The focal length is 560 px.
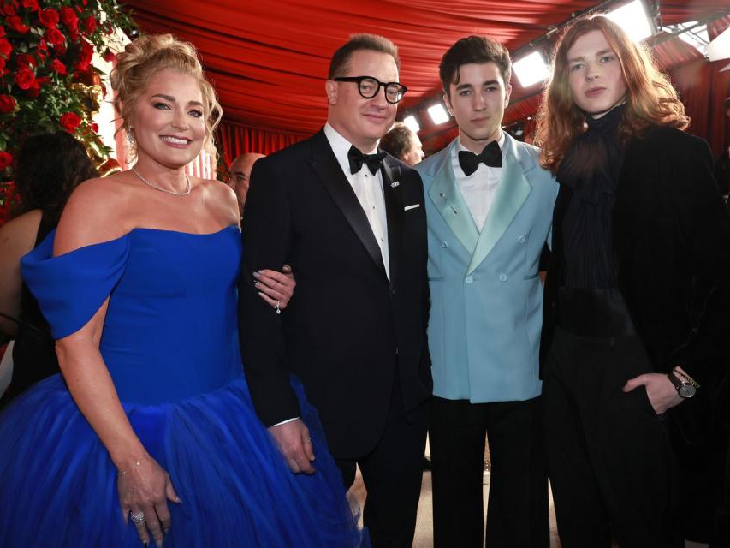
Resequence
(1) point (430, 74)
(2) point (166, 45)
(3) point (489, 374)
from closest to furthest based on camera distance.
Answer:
(2) point (166, 45) < (3) point (489, 374) < (1) point (430, 74)

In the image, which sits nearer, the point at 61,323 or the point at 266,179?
the point at 61,323

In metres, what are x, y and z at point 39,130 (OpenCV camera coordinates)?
(-1.40, -0.62, 2.43)

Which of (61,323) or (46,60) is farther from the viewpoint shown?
(46,60)

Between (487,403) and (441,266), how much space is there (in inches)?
20.2

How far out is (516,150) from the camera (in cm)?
203

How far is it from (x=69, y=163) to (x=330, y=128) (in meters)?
1.11

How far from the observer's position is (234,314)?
163cm

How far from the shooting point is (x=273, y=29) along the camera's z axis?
5500 mm

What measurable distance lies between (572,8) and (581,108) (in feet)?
13.7

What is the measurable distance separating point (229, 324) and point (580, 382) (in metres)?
1.05

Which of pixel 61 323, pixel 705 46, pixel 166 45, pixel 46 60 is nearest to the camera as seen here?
pixel 61 323

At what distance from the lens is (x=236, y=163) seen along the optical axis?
399 centimetres

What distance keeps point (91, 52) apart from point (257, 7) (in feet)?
8.36

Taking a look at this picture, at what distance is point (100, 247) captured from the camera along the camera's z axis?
4.30ft

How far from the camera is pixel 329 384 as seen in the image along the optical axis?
1.65 metres

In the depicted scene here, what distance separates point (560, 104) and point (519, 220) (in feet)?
1.39

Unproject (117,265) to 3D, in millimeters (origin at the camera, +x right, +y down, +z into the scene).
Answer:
(-588, -21, 1339)

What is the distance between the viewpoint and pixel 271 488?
1.40 m

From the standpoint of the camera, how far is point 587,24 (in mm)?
1716

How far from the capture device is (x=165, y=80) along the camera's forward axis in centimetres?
151

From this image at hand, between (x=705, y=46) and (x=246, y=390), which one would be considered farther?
(x=705, y=46)

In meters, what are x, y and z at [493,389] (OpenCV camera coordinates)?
(0.43, 0.39, 1.87)
